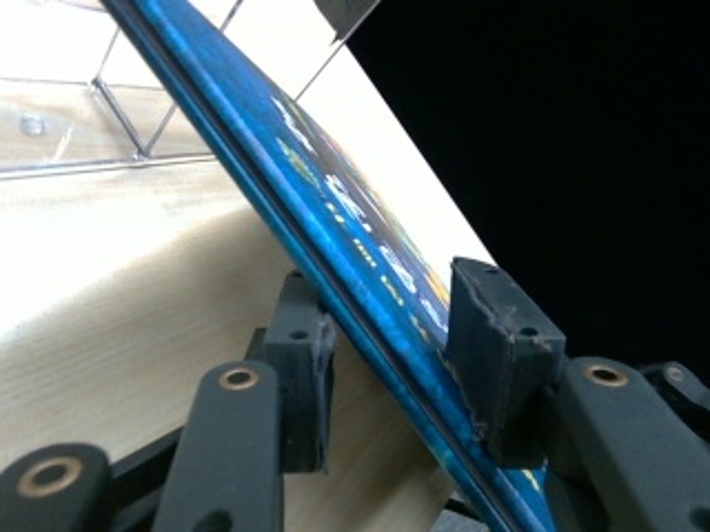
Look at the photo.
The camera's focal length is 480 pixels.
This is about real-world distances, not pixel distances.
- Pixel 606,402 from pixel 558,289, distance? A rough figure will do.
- 47 inches
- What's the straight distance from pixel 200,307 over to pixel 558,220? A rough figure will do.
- 41 inches
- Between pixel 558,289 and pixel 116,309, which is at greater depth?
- Pixel 558,289
